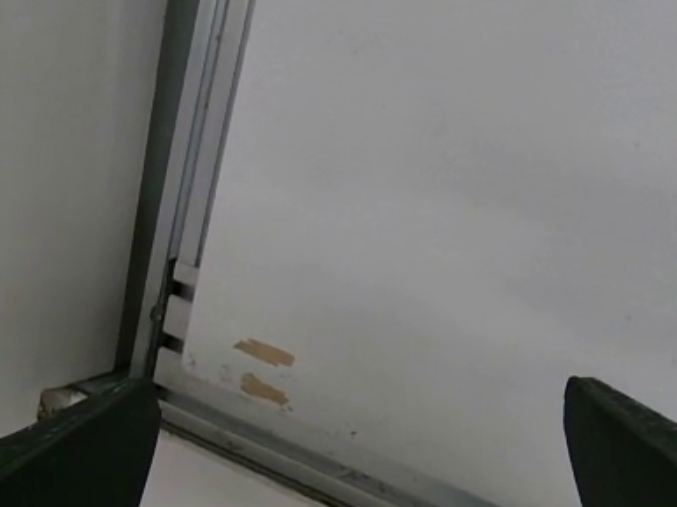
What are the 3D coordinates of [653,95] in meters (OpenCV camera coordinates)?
(0.116, -0.058, 0.250)

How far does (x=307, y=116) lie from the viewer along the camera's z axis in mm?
309

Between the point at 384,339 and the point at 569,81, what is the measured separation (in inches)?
5.07

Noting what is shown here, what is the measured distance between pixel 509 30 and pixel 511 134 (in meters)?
0.039

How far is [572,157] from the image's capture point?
263 millimetres

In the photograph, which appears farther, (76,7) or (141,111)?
(141,111)

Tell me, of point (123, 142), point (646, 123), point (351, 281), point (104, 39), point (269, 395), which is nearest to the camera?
point (646, 123)

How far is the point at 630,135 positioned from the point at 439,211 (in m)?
0.079

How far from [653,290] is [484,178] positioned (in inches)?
3.10

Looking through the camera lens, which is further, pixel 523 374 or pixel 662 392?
pixel 523 374

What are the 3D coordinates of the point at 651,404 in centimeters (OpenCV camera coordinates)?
(12.2, 5.8, 25.5)

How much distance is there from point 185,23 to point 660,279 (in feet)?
0.925

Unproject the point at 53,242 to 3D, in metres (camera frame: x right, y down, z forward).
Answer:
(-0.147, -0.005, 0.366)

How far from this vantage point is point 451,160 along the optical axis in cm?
28.3

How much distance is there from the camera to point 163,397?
1.199 ft

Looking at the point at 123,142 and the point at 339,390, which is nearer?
the point at 339,390

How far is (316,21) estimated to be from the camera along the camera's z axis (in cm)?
30.5

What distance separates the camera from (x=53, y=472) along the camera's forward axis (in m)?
0.106

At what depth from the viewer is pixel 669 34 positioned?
0.811ft

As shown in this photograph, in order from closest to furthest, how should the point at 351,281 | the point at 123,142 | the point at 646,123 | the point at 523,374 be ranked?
the point at 646,123
the point at 523,374
the point at 351,281
the point at 123,142

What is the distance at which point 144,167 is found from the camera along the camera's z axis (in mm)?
409

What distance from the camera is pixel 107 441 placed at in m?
0.126

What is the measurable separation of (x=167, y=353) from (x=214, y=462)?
0.063 m
